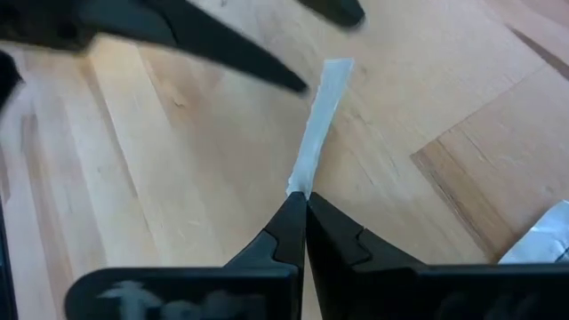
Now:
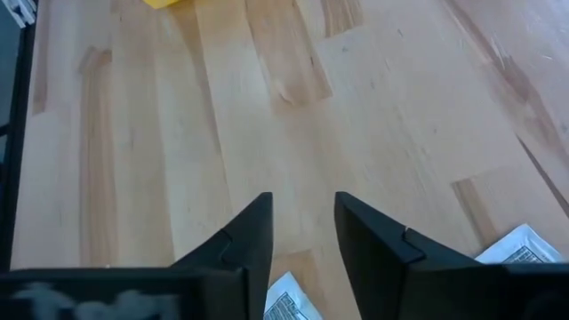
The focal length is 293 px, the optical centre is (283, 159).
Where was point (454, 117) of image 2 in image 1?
[391, 37]
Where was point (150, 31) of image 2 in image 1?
[55, 77]
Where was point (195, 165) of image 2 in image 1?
[121, 219]
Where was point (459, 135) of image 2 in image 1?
[405, 65]
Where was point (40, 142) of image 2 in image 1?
[15, 230]
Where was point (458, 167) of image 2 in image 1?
[416, 122]
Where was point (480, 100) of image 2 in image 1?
out of view
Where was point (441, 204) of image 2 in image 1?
[403, 196]
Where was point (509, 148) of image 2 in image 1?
[501, 55]
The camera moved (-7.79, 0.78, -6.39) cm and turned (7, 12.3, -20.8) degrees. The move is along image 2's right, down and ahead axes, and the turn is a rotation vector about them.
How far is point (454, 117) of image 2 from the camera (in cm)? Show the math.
In image 1: (391, 37)
Lens distortion: small
Corrected for the turn = (391, 37) rotated by (-7, -12.3, 20.8) degrees = (349, 113)
Parallax in x = 349 - 454 = -105 px
Pixels from centre = 349 - 283 = 66 px
Depth = (focal length · move right - pixels from centre · move ahead) / parallax = (293 · (-7.79) - 66 · (-6.39)) / (-105) = (-2282.47 - (-421.74)) / (-105) = -1860.73 / (-105) = 17.7 cm
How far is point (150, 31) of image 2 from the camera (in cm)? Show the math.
In image 1: (55, 77)
Lens distortion: small
Corrected for the turn = (55, 77) rotated by (-7, -12.3, 20.8) degrees = (-2, 3)
Parallax in x = -2 - 150 = -152 px
Pixels from centre = -2 - 283 = -285 px
Depth = (focal length · move right - pixels from centre · move ahead) / parallax = (293 · (-7.79) - (-285) · (-6.39)) / (-152) = (-2282.47 - 1821.15) / (-152) = -4103.62 / (-152) = 27.0 cm
